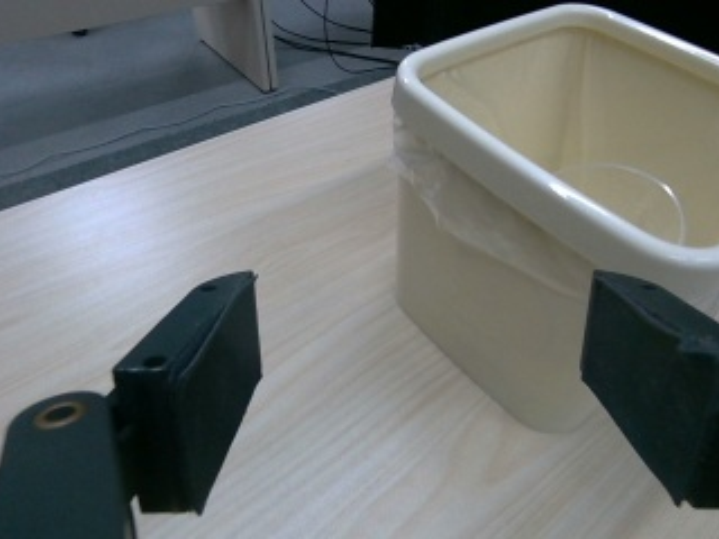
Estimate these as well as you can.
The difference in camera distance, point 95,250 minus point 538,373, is 0.12 metres.
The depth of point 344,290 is 0.32 metres.
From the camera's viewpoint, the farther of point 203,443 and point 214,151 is point 214,151.
